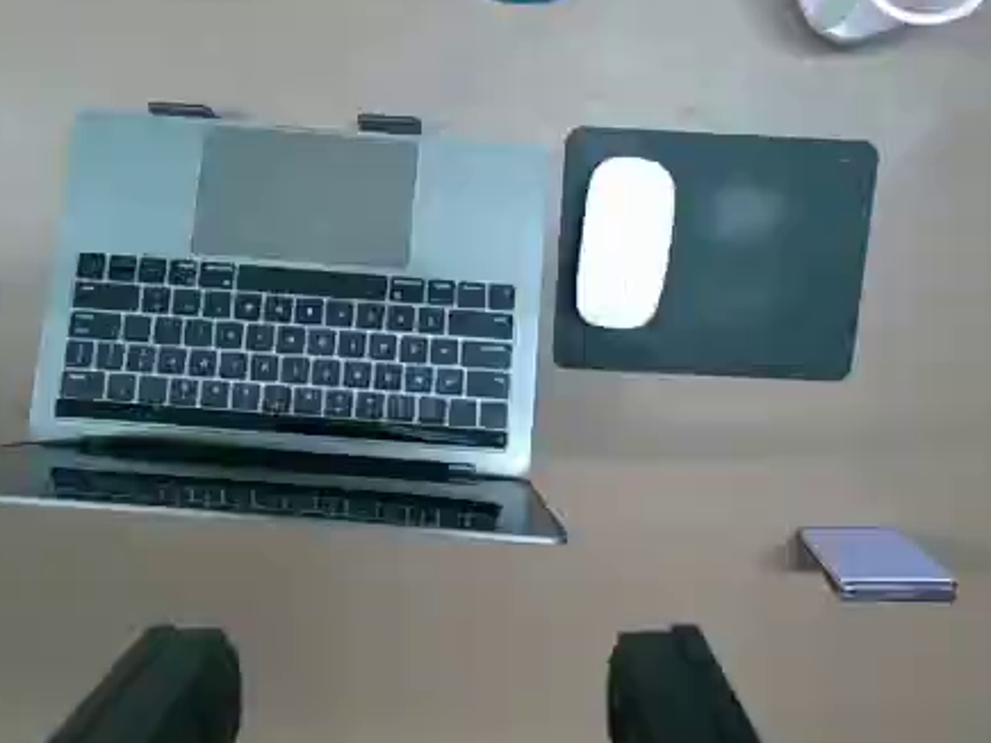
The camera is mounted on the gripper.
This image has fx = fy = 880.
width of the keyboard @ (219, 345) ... 10.0 cm
